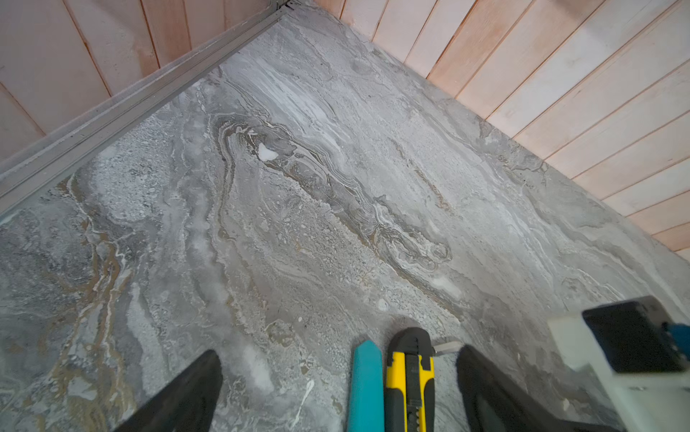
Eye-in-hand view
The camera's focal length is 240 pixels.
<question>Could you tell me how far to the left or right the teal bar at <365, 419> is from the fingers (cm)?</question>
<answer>right: 2</answer>
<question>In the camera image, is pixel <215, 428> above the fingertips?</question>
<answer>no</answer>
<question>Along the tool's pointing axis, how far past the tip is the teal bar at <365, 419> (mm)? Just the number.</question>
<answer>34</answer>
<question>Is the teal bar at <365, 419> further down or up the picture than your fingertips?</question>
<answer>down</answer>
